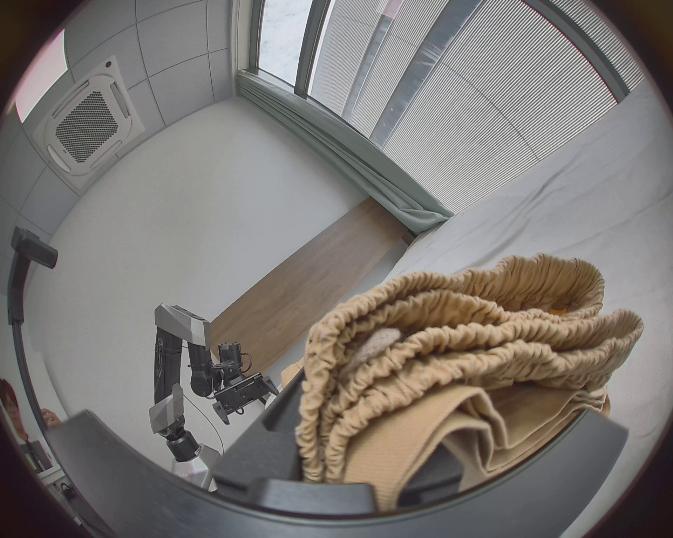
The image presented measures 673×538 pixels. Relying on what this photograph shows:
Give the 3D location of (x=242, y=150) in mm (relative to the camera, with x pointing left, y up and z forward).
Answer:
(762, 965, 1212)

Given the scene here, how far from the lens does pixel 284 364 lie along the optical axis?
87.8cm

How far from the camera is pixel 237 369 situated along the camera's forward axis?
319mm

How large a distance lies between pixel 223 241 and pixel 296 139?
108.4cm

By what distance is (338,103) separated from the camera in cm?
105.5

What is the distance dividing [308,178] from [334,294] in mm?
887

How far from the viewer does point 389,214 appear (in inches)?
51.38

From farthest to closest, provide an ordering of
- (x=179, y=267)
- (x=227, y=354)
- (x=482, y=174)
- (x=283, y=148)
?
1. (x=283, y=148)
2. (x=179, y=267)
3. (x=482, y=174)
4. (x=227, y=354)

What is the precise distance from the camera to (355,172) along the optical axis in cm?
120.3

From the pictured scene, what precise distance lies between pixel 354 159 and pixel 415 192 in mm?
472

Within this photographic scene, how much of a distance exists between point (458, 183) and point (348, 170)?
745 mm

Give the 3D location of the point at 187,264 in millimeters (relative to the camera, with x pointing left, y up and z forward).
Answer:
(909, 34, 915)

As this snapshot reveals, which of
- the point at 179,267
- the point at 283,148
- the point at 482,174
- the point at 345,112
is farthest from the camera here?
the point at 283,148

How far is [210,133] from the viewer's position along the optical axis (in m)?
1.171

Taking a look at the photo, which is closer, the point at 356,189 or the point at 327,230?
the point at 327,230

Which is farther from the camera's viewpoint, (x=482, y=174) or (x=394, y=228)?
(x=394, y=228)

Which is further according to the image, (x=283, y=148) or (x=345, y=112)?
(x=283, y=148)

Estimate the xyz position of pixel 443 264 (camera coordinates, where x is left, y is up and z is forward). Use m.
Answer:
(-0.369, 0.017, 0.572)

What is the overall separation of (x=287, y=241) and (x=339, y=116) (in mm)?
1035

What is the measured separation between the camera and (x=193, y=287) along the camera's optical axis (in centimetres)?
89.4

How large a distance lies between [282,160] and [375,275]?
1.124 m

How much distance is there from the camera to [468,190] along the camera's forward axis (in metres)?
0.860

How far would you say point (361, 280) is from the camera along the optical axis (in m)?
1.119
